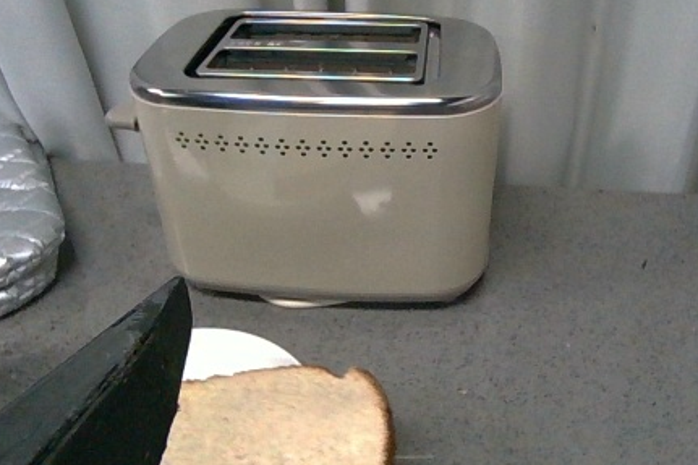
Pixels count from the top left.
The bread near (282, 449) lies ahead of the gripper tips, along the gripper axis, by 4.8 in.
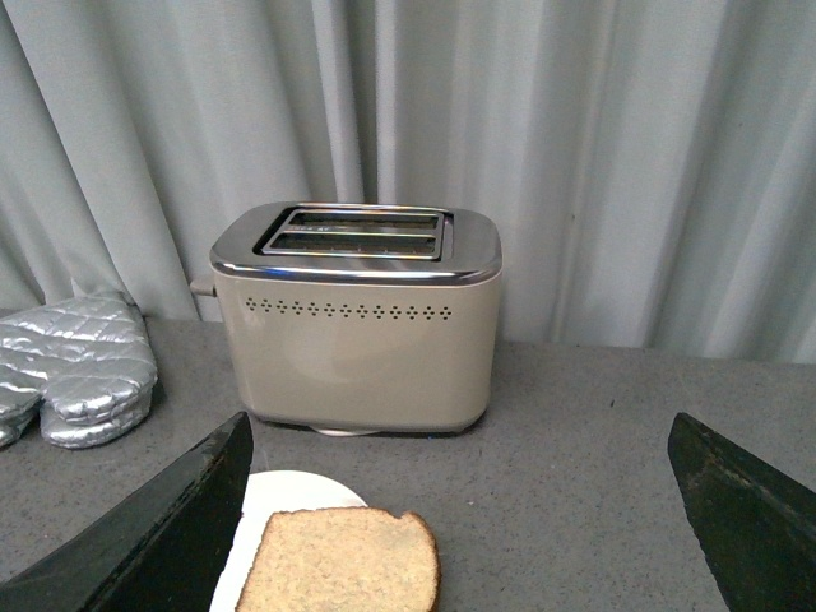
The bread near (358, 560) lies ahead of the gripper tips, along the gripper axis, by 5.5 in.
